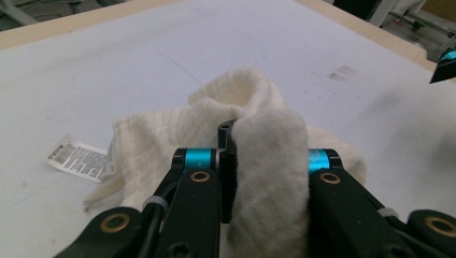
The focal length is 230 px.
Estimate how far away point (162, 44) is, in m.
0.339
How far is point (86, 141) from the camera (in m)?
0.216
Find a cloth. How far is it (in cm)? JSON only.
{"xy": [241, 97], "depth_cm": 14.8}
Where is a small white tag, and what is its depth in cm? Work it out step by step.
Pixel: (74, 158)
Opposite edges: (71, 173), (84, 144)
Span in pixels = √((84 - 71)² + (173 - 144)²) = 32 px
True span ≈ 2.9 cm
Depth = focal length × true span / span in pixels = 230 × 2.9 / 32 = 20.8 cm
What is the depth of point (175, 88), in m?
0.280
